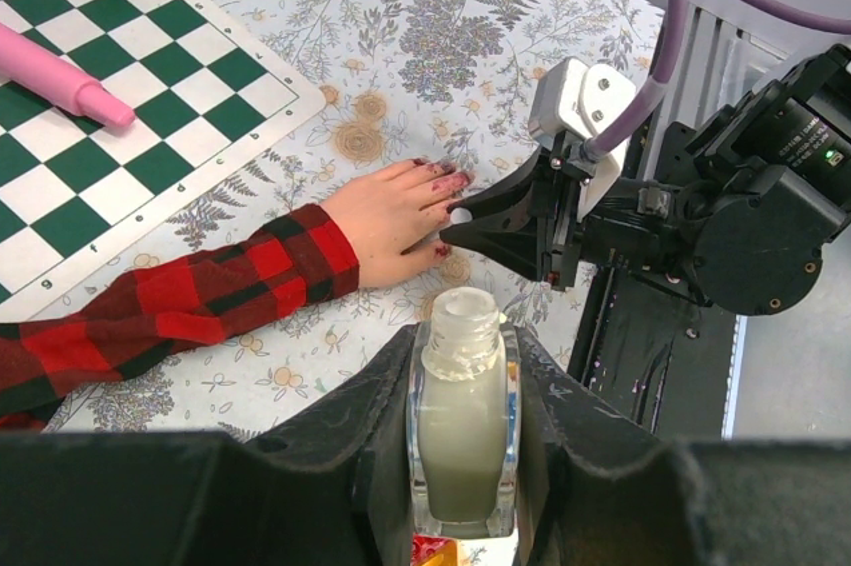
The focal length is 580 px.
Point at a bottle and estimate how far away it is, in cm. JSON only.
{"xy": [465, 379], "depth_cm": 10.7}
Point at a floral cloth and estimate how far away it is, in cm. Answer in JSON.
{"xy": [426, 26], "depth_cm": 58.4}
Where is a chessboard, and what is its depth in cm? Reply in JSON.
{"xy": [40, 190], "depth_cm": 41.2}
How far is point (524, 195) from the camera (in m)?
0.37
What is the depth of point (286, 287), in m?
0.38
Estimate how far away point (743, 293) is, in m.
0.27
